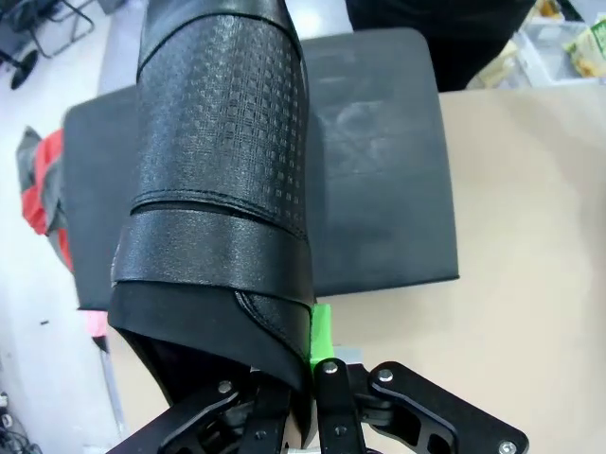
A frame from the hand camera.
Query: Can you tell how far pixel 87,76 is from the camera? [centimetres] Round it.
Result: 165
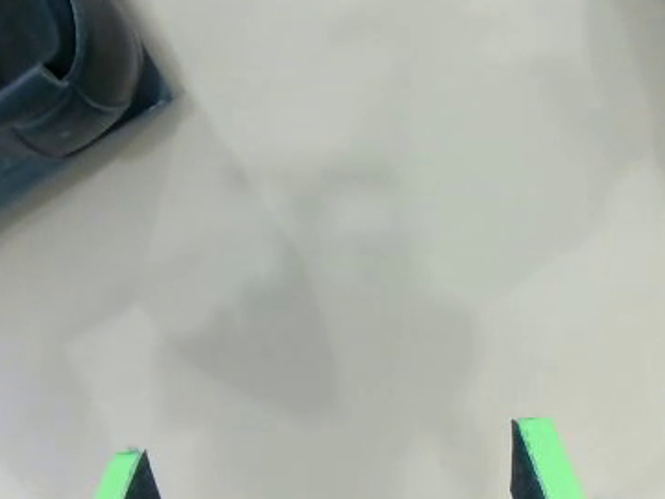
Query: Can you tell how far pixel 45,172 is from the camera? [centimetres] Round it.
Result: 27
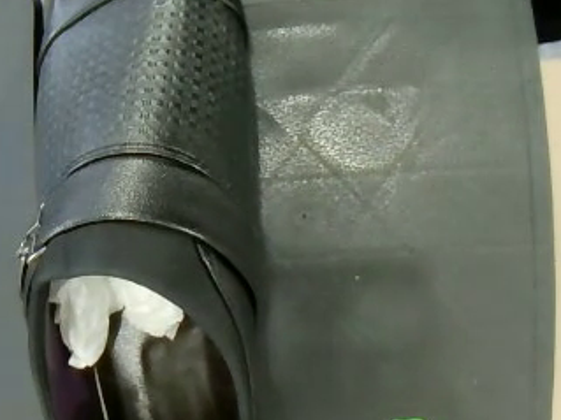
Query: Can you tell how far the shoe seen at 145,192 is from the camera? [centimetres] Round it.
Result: 18
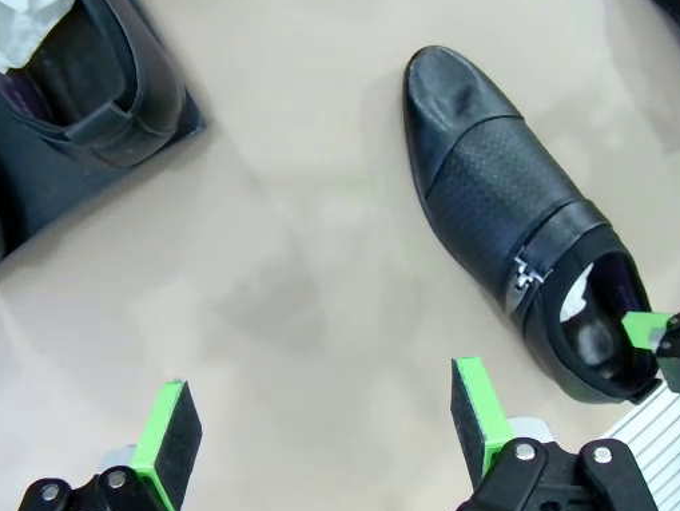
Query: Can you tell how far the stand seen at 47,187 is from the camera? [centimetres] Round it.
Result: 25
